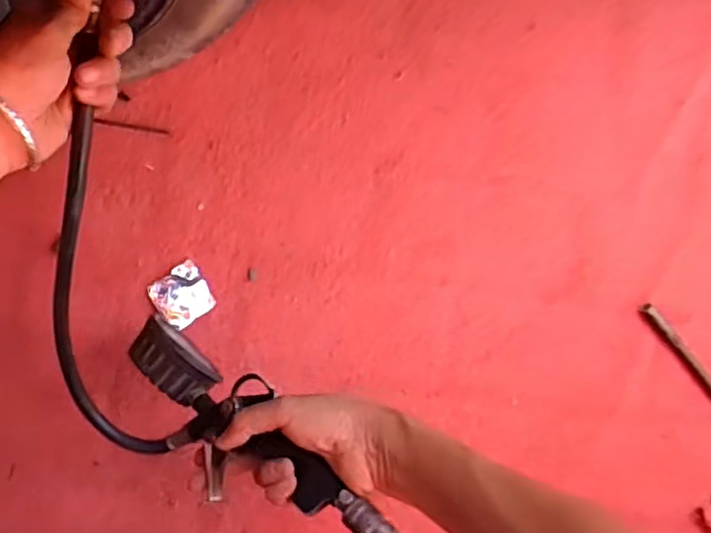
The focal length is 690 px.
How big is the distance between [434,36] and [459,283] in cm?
22.7

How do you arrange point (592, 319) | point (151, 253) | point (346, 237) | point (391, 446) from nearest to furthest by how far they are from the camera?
point (391, 446) < point (151, 253) < point (346, 237) < point (592, 319)

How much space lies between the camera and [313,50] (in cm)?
64.1

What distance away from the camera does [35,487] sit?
561 millimetres

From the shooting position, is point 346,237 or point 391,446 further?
point 346,237

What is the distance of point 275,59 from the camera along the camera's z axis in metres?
0.628

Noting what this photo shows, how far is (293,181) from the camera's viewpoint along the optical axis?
0.639 metres

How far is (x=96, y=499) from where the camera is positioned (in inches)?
22.71

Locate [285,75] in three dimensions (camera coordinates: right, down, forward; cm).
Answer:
(-6.8, -17.1, 63.3)

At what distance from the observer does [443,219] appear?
689 millimetres

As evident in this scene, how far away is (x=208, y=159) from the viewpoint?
0.610m

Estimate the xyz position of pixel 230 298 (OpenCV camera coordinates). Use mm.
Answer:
(-116, 29, 621)

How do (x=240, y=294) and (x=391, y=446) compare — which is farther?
(x=240, y=294)

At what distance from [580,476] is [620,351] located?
126 mm

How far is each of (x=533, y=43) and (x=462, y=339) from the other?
0.284 m

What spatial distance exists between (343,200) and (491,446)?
0.276 meters

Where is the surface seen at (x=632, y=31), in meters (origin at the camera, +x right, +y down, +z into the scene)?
(0.246, -0.221, 0.753)

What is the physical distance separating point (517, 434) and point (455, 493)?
1.099 feet

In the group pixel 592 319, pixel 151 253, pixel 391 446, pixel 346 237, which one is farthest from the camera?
pixel 592 319

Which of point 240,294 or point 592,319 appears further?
point 592,319

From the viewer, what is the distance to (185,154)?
604mm

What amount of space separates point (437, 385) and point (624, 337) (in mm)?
188

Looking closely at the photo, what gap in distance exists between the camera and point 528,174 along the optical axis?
2.350 ft
